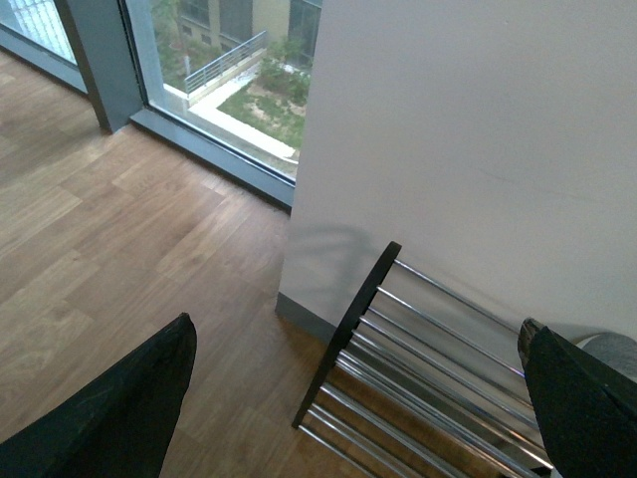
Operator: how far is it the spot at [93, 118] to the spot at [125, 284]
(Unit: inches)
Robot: ~28.0 inches
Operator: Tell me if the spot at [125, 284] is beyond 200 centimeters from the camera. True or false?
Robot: False
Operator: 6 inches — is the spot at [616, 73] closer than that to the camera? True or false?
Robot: False
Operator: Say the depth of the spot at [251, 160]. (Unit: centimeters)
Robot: ~128.0 centimeters
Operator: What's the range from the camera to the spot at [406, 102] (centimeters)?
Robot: ~45.4 centimeters
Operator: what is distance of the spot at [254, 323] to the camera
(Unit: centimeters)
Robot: ~100.3 centimeters
